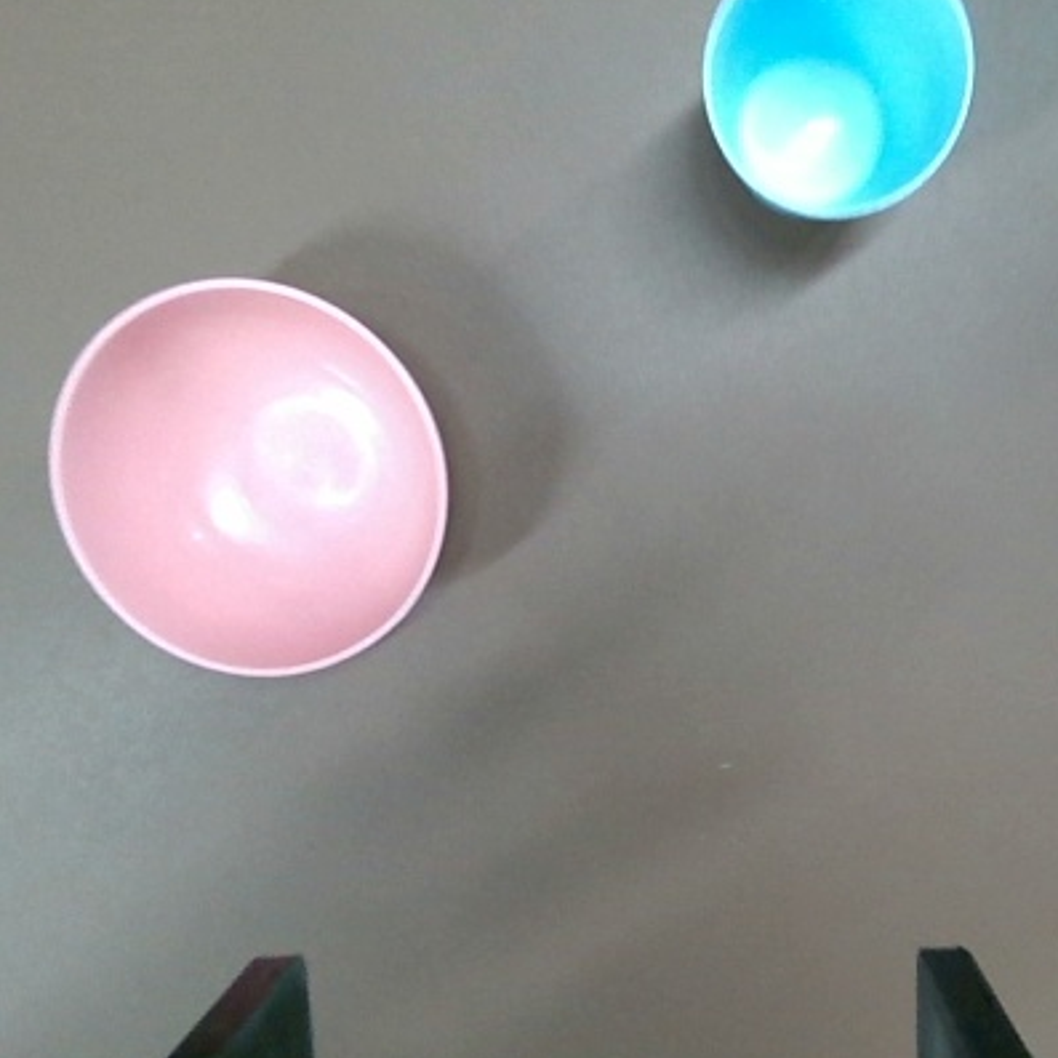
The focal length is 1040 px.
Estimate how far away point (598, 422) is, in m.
0.390
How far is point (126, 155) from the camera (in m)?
0.371
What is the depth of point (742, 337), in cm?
38.2
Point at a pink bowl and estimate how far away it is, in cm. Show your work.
Position in the image: (251, 473)
Edges: (249, 281), (249, 675)
Apparent span = 675 − 281 = 394 px
Actual span ≈ 13.6 cm
Distance = focal length × actual span ÷ apparent span = 1040 × 13.6 ÷ 394 = 35.9 cm
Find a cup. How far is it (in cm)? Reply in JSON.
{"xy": [838, 78], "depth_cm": 35.5}
